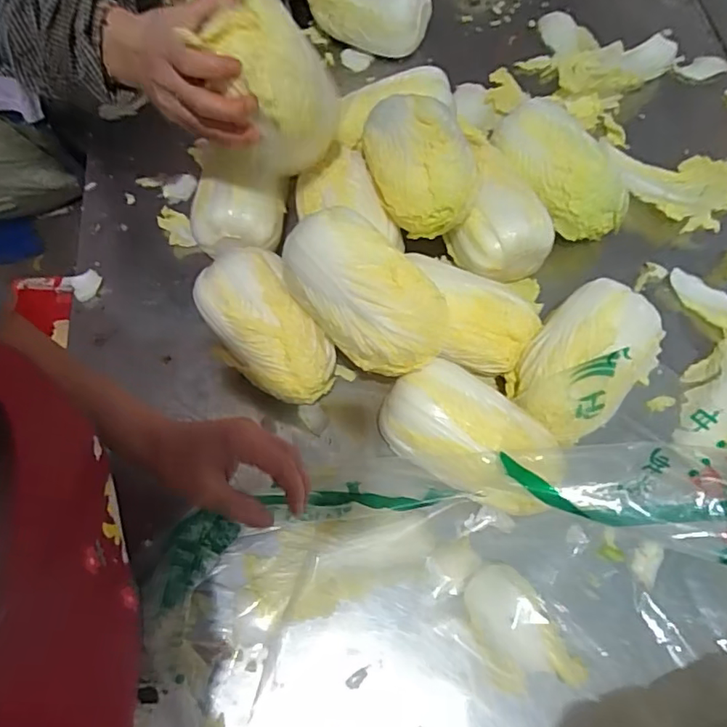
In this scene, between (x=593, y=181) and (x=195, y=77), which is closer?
(x=195, y=77)

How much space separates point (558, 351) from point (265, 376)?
285 mm

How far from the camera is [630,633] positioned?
504mm

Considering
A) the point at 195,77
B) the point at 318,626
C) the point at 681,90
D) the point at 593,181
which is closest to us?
the point at 195,77

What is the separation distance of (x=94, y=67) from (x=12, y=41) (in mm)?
83

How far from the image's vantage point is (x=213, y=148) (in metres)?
0.724

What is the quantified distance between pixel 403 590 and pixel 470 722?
12.0 cm

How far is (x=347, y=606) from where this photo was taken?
0.501m

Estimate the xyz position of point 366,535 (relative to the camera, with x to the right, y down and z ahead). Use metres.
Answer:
(0.002, 0.168, 0.521)

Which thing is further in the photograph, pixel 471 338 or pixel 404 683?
pixel 471 338

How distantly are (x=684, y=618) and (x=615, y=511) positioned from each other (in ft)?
0.571

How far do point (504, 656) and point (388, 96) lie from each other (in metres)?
0.592

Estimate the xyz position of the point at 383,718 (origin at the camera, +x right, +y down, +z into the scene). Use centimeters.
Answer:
(1.7, 31.5, 46.4)

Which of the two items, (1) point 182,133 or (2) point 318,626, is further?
(1) point 182,133

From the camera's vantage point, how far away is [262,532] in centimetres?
51.6

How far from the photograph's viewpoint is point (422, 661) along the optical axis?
1.583 ft

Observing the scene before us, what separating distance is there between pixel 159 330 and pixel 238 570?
0.965 ft

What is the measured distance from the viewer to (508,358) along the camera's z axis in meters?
0.566

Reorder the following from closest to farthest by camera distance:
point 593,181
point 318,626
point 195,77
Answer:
point 195,77, point 318,626, point 593,181

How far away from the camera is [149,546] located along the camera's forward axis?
1.669 ft

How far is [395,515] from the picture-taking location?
524mm

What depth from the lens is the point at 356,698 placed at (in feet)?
1.548

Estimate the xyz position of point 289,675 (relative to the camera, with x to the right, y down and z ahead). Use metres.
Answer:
(-0.068, 0.285, 0.476)
